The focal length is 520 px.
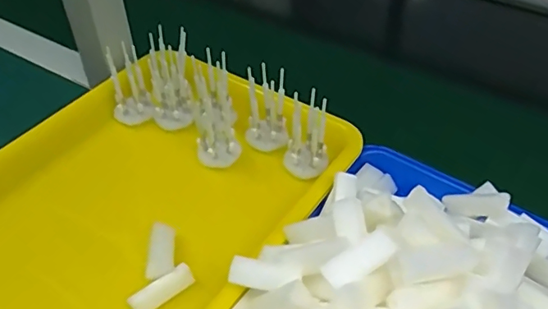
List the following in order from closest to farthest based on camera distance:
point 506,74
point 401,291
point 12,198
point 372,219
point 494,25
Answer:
point 401,291 → point 372,219 → point 12,198 → point 494,25 → point 506,74

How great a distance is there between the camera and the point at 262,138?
0.46m

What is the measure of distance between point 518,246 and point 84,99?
15.13 inches

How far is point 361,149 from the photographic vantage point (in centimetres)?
44.0

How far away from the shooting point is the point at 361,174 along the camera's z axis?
43.2 cm

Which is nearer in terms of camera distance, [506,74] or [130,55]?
[130,55]

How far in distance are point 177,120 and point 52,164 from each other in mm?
117

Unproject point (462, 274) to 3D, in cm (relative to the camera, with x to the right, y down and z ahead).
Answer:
(11.0, 7.0, 30.3)

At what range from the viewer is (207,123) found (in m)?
0.44

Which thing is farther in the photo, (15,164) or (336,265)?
(15,164)

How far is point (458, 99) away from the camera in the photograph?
5.069 ft

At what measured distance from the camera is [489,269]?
30.1 cm

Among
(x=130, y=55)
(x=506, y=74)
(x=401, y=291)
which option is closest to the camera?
(x=401, y=291)

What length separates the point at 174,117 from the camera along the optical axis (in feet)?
1.57

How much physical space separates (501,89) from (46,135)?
1445 millimetres

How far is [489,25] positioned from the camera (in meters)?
1.34

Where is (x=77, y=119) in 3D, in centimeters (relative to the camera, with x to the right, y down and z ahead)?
(-18.2, -3.2, 47.8)

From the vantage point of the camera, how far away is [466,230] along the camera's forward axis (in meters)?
0.34

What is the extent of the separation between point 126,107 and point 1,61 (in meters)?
0.20

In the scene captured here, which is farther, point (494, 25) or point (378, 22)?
point (378, 22)

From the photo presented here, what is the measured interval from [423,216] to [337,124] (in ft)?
0.47

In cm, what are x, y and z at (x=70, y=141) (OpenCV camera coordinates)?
(-18.5, -1.2, 47.1)
